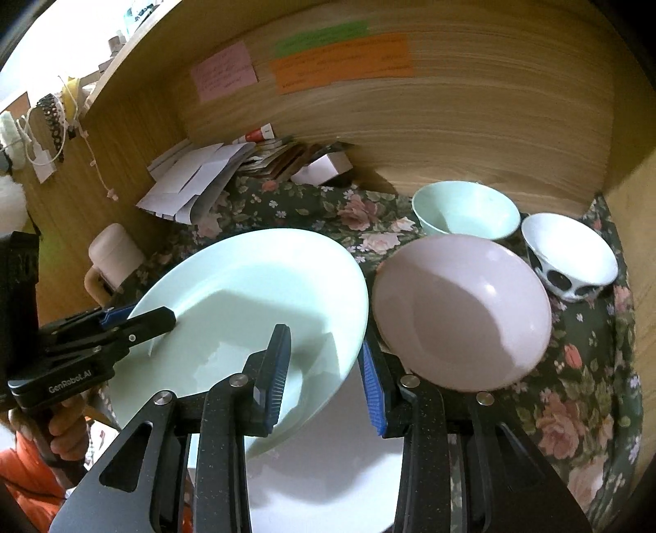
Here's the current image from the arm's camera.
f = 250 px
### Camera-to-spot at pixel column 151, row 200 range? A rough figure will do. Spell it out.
thirty-four centimetres

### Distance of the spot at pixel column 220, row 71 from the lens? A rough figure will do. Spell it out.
thirty-one centimetres

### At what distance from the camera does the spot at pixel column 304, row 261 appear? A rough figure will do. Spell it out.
seventeen centimetres

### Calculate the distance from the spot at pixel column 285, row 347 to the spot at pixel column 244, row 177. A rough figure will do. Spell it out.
twenty-eight centimetres

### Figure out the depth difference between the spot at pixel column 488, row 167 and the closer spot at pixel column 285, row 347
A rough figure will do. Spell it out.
eighteen centimetres

